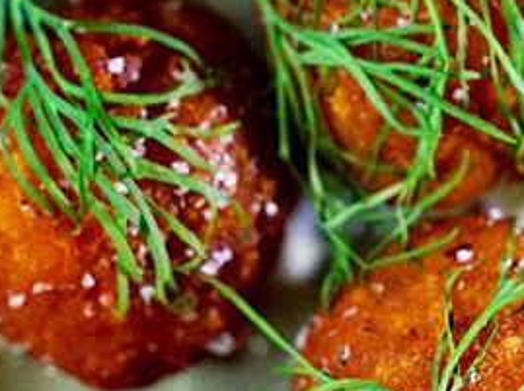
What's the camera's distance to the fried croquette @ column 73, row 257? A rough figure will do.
25 cm
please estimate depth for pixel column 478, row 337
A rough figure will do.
25 cm
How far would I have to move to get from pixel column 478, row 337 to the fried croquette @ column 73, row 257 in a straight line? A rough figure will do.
4 cm
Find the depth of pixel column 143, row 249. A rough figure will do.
25 cm
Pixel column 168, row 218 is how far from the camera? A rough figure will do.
25 cm
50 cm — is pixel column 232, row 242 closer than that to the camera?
yes
